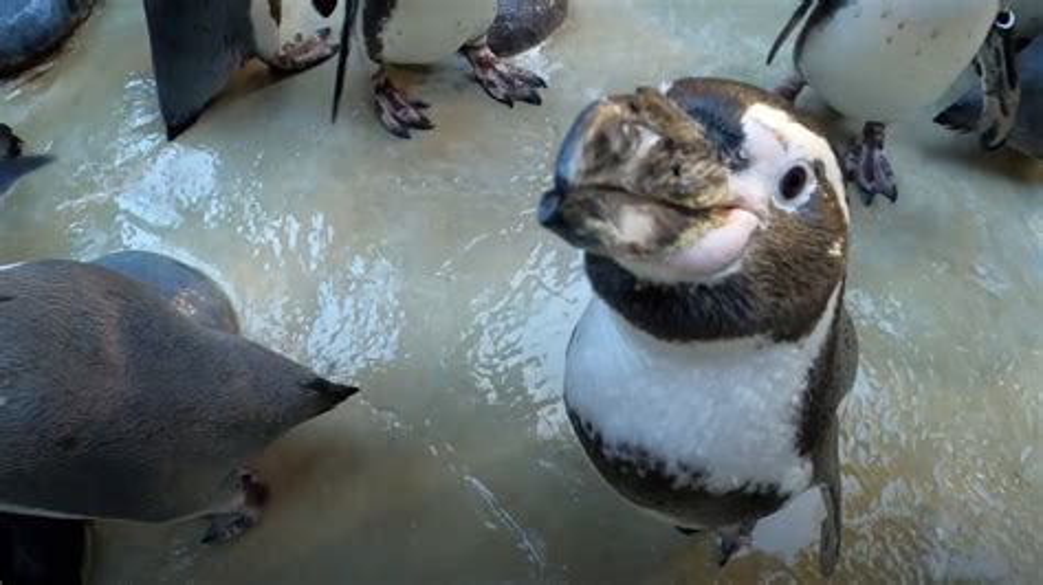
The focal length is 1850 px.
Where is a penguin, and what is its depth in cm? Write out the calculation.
Position in the image: (709, 304)
Opposite edges: (683, 80), (736, 550)
Apparent size = sqrt((736 - 683)^2 + (550 - 80)^2) = 473 px
Actual size ≈ 36.0 cm
Distance = focal length * actual size / apparent size = 1850 * 36.0 / 473 = 140.8 cm
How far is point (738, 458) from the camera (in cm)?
154.8
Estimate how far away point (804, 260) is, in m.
1.401
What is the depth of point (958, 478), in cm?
190.7
